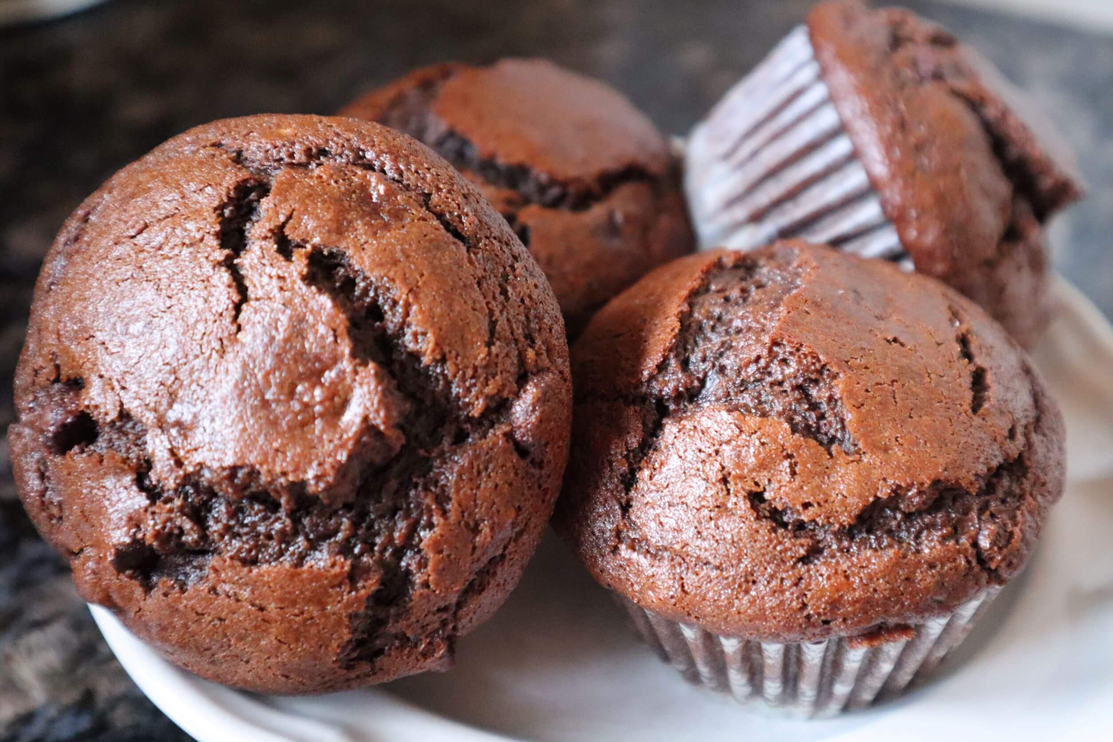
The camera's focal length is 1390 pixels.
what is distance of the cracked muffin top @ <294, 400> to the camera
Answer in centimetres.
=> It's roughly 18.3 cm from the lens.
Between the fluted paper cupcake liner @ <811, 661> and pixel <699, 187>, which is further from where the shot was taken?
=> Probably pixel <699, 187>.
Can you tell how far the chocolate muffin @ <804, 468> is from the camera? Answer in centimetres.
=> It's about 19.6 cm away.
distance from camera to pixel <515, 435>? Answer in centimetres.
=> Looks like 19.5 cm.
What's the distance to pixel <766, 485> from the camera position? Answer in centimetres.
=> 19.6 cm, roughly.
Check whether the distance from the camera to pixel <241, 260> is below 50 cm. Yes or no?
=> yes
